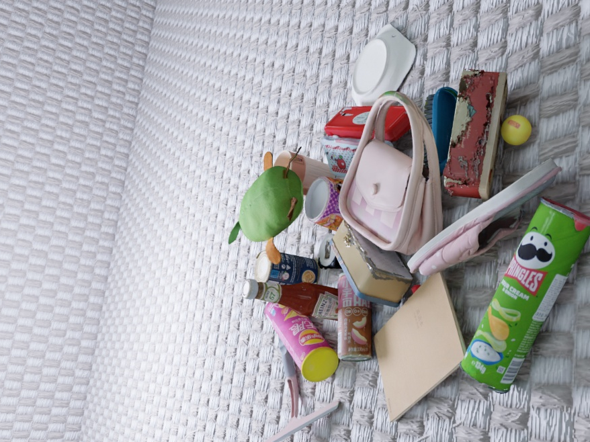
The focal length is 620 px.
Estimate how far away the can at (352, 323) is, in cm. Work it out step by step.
Opposite edges: (344, 274), (344, 360)
Real span ~ 14.7 cm
Span in the image = 360 - 274 = 86 px
Distance = focal length * real span / span in the image = 620 * 14.7 / 86 = 106.0 cm
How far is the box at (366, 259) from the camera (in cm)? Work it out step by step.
Opposite edges: (331, 239), (410, 287)
Real span ~ 15.1 cm
Span in the image = sqrt((410 - 331)**2 + (287 - 239)**2) = 92 px
Distance = focal length * real span / span in the image = 620 * 15.1 / 92 = 101.8 cm
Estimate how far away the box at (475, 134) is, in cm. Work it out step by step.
Opposite edges: (484, 70), (462, 197)
Real span ~ 17.7 cm
Span in the image = sqrt((484 - 462)**2 + (197 - 70)**2) = 129 px
Distance = focal length * real span / span in the image = 620 * 17.7 / 129 = 85.1 cm
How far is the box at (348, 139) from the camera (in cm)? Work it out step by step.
Opposite edges: (327, 162), (404, 108)
Real span ~ 17.2 cm
Span in the image = sqrt((404 - 327)**2 + (162 - 108)**2) = 94 px
Distance = focal length * real span / span in the image = 620 * 17.2 / 94 = 113.4 cm
